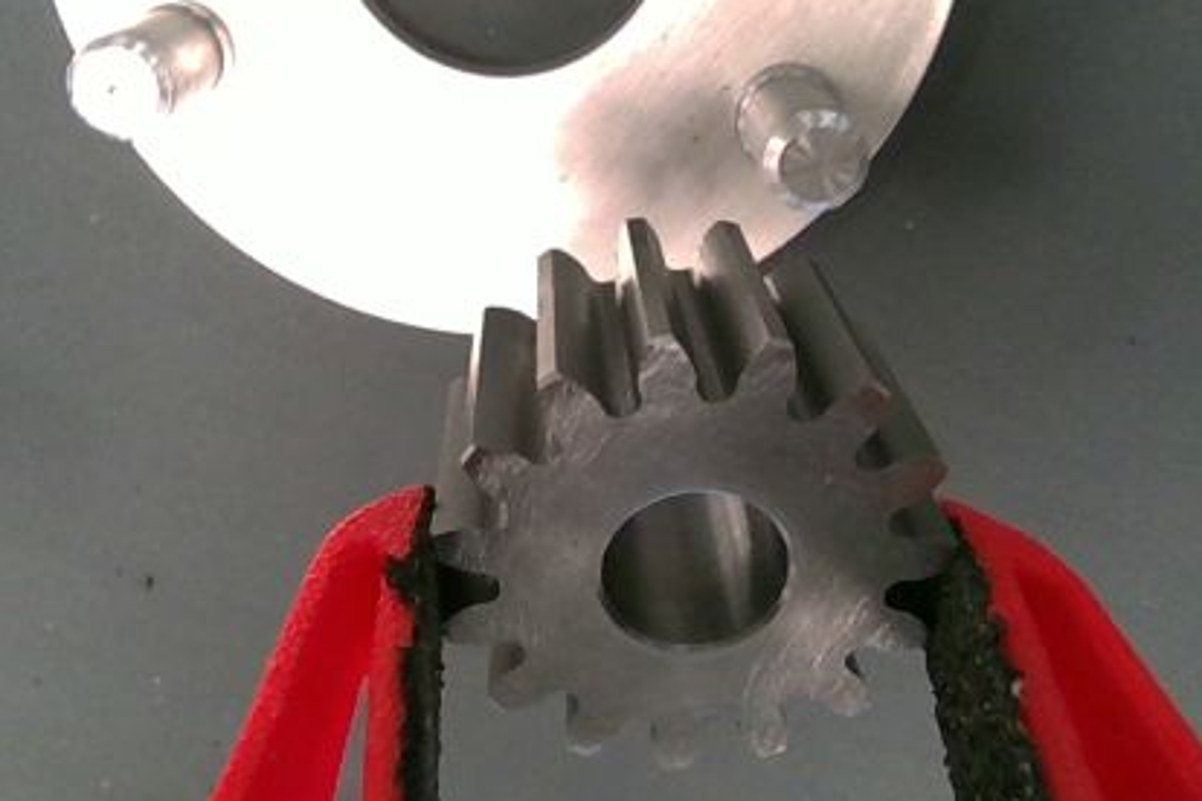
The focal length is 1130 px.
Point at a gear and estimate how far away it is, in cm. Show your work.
Location: (686, 477)
Edge pixels: (442, 493), (933, 493)
Apparent span = 933 - 442 = 491 px
Actual span ~ 3.8 cm
Depth = focal length * actual span / apparent span = 1130 * 3.8 / 491 = 8.7 cm
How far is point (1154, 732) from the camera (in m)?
0.070
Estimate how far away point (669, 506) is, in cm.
10.0
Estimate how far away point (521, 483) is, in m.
0.087
